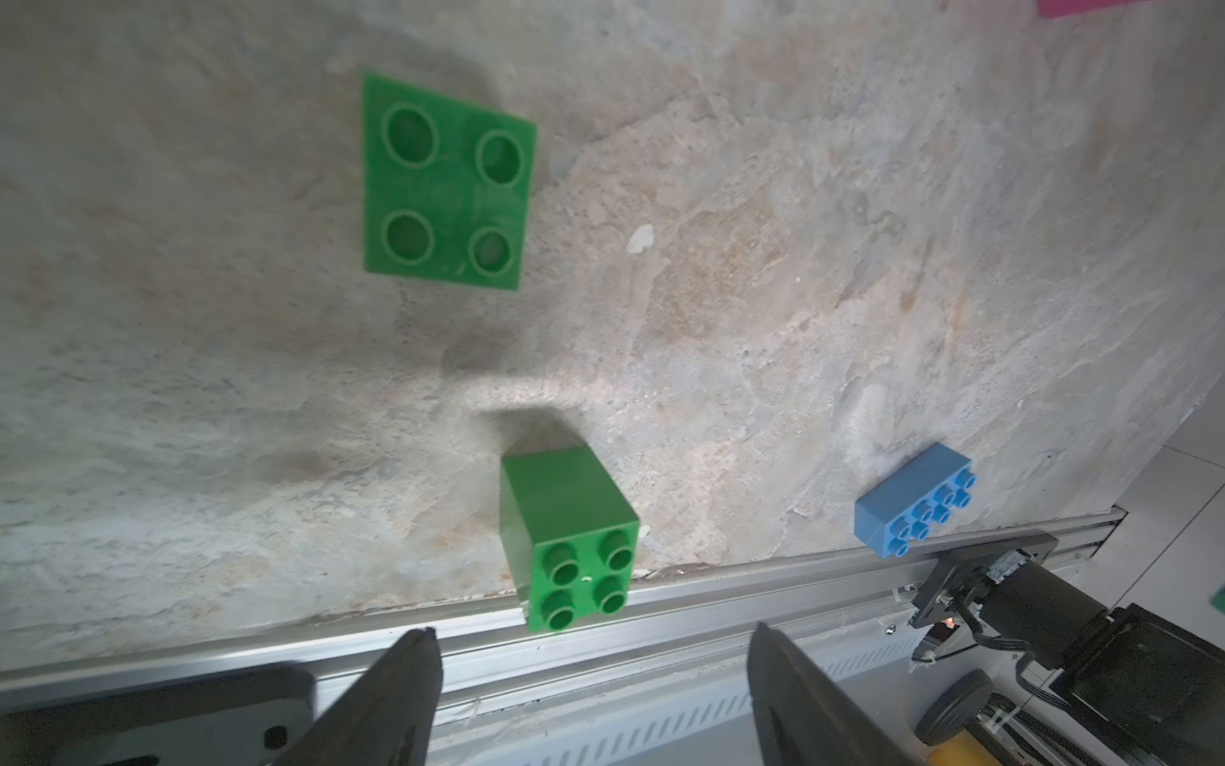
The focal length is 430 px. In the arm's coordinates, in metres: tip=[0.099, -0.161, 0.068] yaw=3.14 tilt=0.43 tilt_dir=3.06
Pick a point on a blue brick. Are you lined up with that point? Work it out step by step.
Blue brick: at (916, 498)
Spot straight below the gripper: (562, 574)
Gap right in the picture ~ 0.209 m
Gap up in the picture ~ -0.065 m, after correcting for the viewing angle (in raw pixels, the point is above the landing spot)
Picture right, in the arm's axes = (cos(yaw), sin(yaw)) = (cos(3.14), sin(3.14)) = (-1.000, 0.002)
Picture up, in the arm's axes = (-sin(yaw), cos(yaw)) = (-0.002, -1.000)
Move = gap right * picture right + gap up * picture up = 0.209 * (-1.000, 0.002) + (-0.065) * (-0.002, -1.000) = (-0.209, 0.065) m
Target = tip + move = (0.099, -0.161) + (-0.209, 0.065) = (-0.110, -0.096) m
Distance to move = sqrt((-0.209)**2 + 0.065**2) = 0.219 m
Lined up (within 0.02 m)? 0.219 >= 0.02, so no
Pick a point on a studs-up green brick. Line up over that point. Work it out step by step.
Studs-up green brick: at (448, 152)
Spot straight below the gripper: (562, 574)
Gap right in the picture ~ -0.010 m
Gap up in the picture ~ 0.090 m
Picture right, in the arm's axes = (cos(yaw), sin(yaw)) = (cos(3.14), sin(3.14)) = (-1.000, 0.002)
Picture up, in the arm's axes = (-sin(yaw), cos(yaw)) = (-0.002, -1.000)
Move = gap right * picture right + gap up * picture up = -0.010 * (-1.000, 0.002) + 0.090 * (-0.002, -1.000) = (0.010, -0.090) m
Target = tip + move = (0.099, -0.161) + (0.010, -0.090) = (0.109, -0.251) m
Distance to move = sqrt(0.010**2 + (-0.090)**2) = 0.091 m
Lined up before the move (within 0.02 m)? 0.091 >= 0.02, so no
